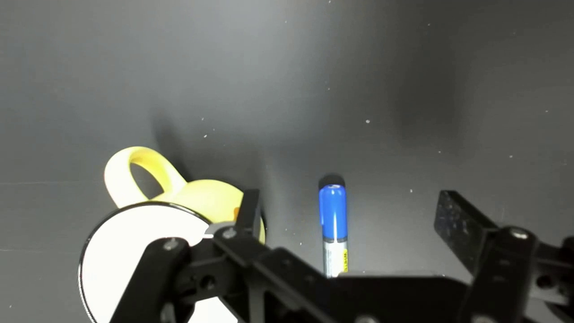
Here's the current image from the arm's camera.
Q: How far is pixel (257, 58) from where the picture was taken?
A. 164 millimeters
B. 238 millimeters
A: B.
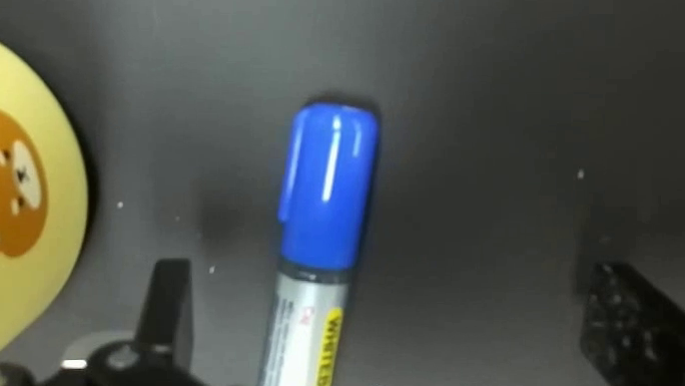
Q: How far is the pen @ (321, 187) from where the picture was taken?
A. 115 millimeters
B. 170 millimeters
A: B.
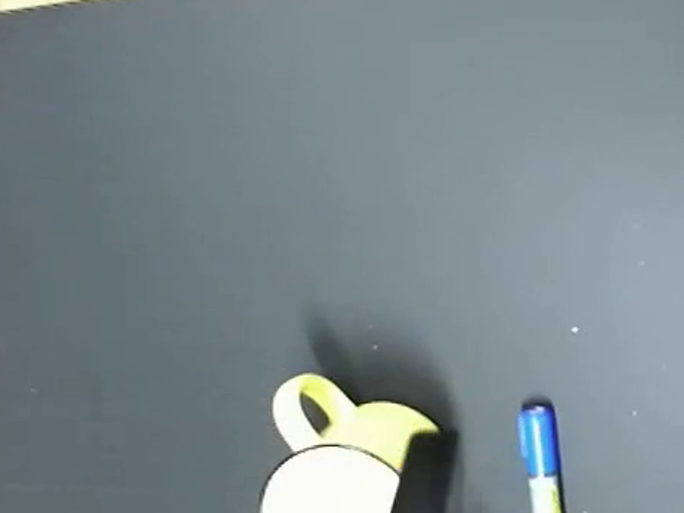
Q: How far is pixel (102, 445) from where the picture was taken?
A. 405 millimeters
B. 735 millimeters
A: B.
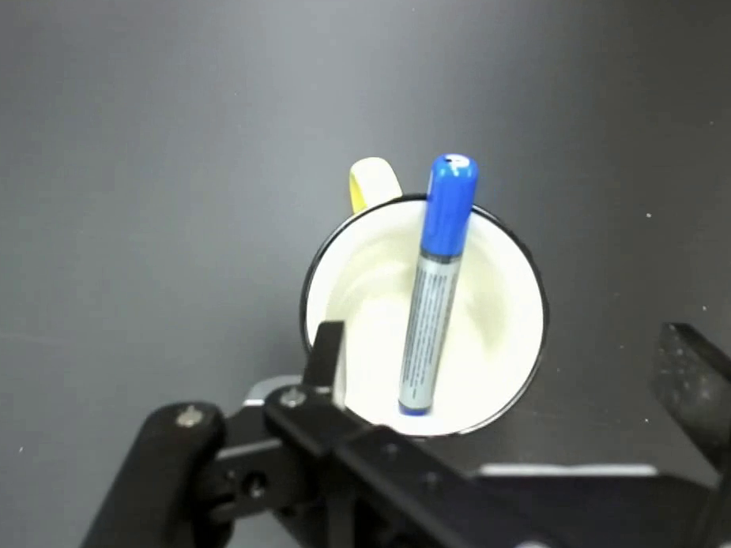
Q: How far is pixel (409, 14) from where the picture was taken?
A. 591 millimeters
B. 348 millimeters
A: B.
